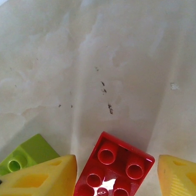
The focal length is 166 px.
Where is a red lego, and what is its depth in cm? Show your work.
Position in the image: (112, 176)
Edge pixels: (86, 164), (137, 190)
Size in pixels = √((137 - 86)² + (190 - 164)²) = 57 px
Physical size ≈ 3.1 cm
Distance from the camera = focal length × physical size / size in pixels = 166 × 3.1 / 57 = 9.0 cm
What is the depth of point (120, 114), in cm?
10.3
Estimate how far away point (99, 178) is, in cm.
8.9
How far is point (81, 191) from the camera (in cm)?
9.1
